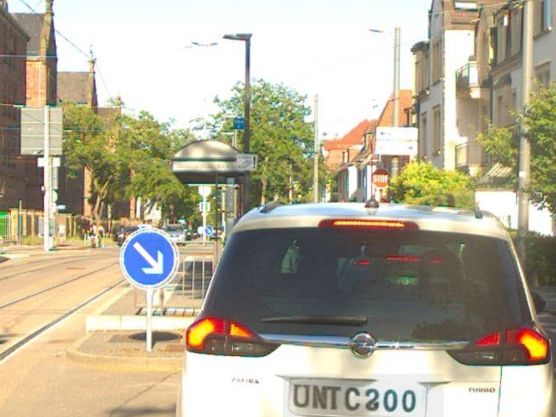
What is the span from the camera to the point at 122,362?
14.5 metres

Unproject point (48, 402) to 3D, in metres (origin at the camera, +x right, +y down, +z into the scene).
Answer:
(-2.00, 1.62, 11.79)

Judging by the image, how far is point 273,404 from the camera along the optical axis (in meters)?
5.86

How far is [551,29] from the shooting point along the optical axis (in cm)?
5084

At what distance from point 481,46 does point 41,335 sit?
164 ft

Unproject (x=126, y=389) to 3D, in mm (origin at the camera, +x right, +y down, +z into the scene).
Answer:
(-1434, 1622, 12704)

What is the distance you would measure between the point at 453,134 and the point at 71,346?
51.8 m

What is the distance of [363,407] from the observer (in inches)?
232

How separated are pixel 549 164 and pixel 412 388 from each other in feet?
97.9

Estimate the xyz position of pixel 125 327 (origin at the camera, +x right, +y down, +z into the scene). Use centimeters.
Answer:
(-201, 150, 1772)

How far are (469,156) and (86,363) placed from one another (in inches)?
2119

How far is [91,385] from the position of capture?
12.8 meters

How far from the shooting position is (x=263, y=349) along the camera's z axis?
5.89 metres

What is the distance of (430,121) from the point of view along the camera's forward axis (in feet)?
235

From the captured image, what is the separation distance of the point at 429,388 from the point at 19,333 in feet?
46.3

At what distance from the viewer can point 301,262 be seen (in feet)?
19.5

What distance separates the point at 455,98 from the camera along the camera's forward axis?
6698cm
